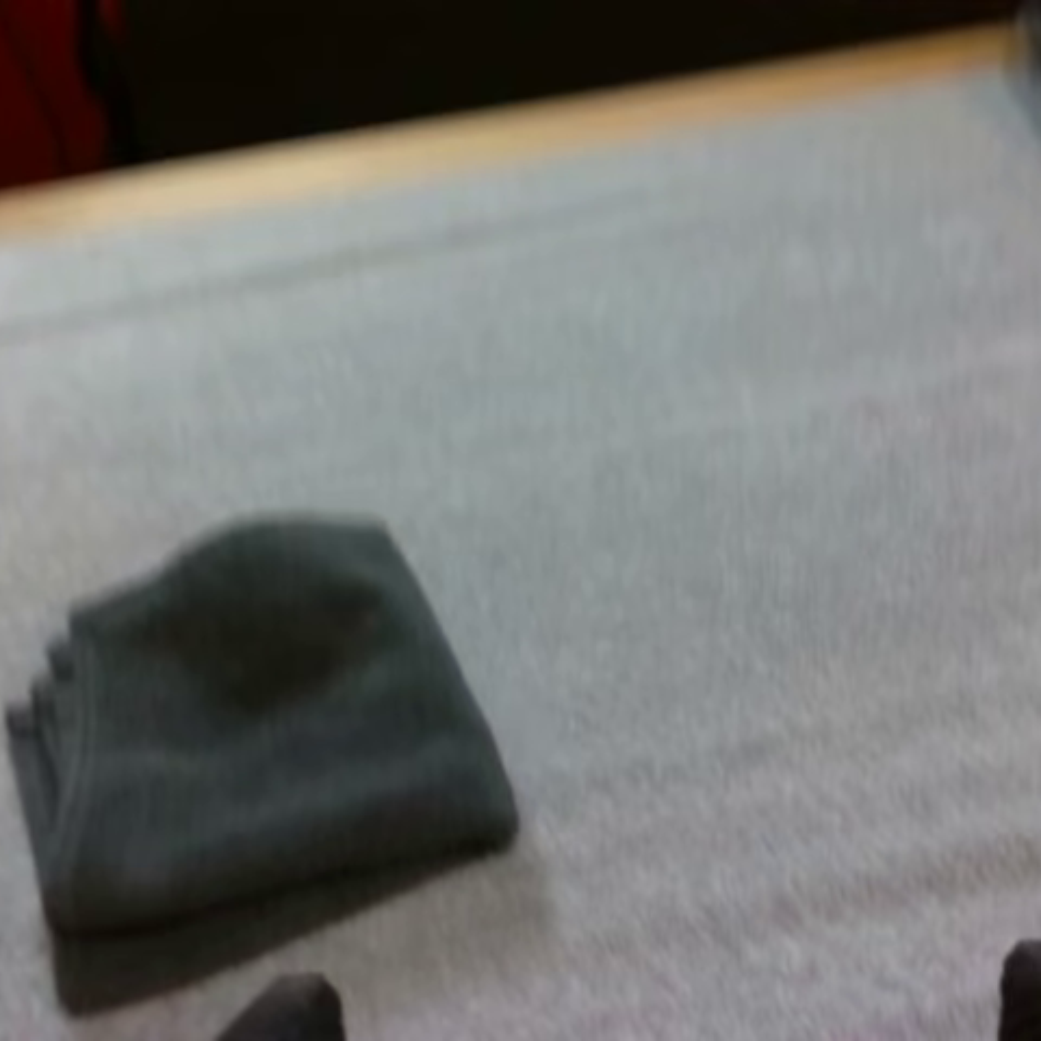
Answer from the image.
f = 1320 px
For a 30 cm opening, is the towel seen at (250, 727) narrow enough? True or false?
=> true
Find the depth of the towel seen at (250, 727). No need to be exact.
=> about 16 in
